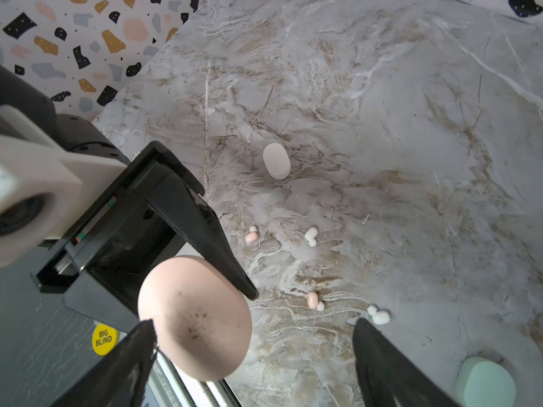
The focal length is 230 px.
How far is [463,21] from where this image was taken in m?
0.42

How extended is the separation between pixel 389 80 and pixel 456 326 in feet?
1.20

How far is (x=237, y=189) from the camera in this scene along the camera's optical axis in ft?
1.35

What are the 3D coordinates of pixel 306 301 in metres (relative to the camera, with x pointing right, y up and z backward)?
(0.050, -0.135, -0.342)

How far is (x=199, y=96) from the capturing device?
49.2 cm

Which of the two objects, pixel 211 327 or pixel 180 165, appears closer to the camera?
pixel 211 327

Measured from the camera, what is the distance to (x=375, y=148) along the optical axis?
15.19 inches

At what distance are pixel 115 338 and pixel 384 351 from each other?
0.45 metres

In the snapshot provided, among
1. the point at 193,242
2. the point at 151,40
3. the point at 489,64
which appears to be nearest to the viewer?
the point at 193,242

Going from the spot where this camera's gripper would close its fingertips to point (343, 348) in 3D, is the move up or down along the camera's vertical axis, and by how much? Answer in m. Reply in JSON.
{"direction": "down", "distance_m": 0.135}

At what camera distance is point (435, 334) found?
0.31 metres

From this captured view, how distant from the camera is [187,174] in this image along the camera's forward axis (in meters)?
0.16

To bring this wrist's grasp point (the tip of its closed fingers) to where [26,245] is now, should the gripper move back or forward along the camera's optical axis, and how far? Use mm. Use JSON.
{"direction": "back", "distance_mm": 22}

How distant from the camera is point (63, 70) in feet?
1.62

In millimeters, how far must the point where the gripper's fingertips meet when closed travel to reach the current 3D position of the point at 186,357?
36

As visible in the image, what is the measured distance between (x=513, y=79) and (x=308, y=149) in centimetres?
31.8

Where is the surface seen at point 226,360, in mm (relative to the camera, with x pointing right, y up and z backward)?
(-21, -68, -104)

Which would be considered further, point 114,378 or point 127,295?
point 127,295

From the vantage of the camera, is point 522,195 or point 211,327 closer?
point 211,327

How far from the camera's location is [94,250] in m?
0.11

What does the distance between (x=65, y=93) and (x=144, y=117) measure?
22.5cm

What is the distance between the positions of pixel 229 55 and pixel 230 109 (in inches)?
5.45

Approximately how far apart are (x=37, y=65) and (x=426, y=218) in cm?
80.8

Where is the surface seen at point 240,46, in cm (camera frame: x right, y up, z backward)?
(-7.3, 33.4, -50.7)

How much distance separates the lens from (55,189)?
0.221 feet

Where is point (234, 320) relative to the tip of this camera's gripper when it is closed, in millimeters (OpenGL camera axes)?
(-10, -2, -14)

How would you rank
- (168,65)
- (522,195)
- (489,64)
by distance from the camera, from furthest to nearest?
1. (168,65)
2. (489,64)
3. (522,195)
